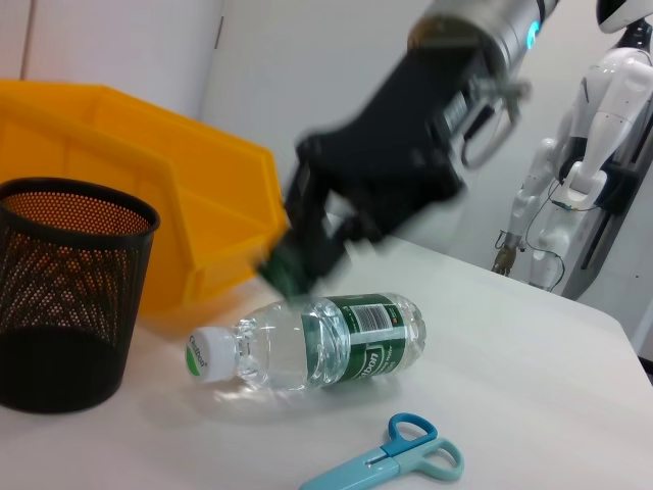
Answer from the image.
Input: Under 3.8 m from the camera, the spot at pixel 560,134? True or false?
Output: True.
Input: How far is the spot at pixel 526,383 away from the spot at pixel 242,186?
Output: 0.291 m.
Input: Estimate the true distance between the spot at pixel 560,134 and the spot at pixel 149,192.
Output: 1.948 m.
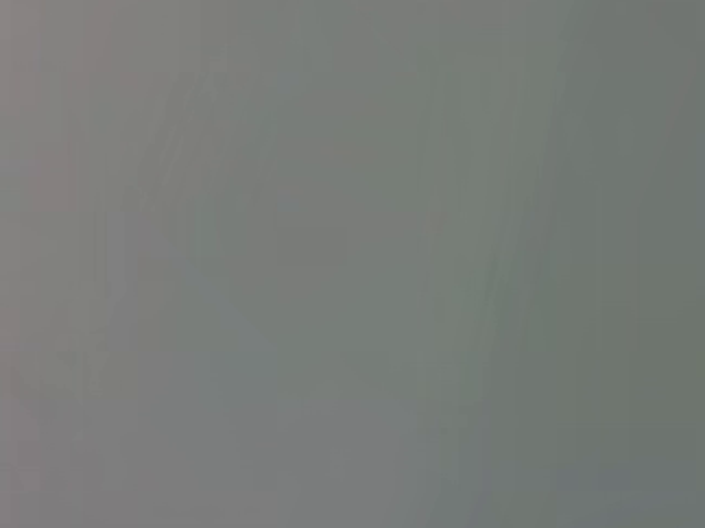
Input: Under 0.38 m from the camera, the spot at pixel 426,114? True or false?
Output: True.
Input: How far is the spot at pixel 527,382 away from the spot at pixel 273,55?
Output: 0.061 m.
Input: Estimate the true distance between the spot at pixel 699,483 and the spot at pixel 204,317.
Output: 0.076 m.
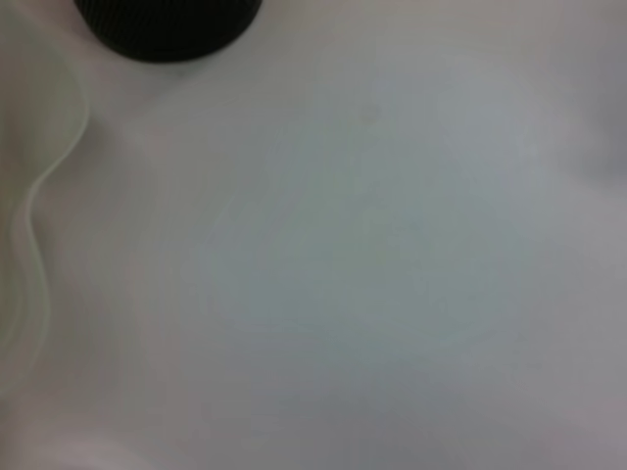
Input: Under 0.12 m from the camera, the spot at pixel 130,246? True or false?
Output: False.
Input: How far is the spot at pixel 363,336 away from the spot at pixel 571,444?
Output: 0.075 m.
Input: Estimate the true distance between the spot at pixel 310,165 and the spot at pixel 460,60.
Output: 0.075 m.
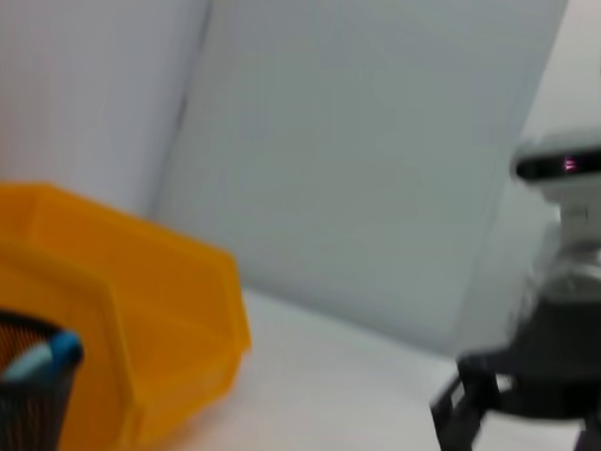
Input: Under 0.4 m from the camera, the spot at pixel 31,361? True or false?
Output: True.
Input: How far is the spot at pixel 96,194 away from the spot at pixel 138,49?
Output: 0.152 m.
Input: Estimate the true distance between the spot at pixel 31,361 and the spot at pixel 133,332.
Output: 0.235 m.
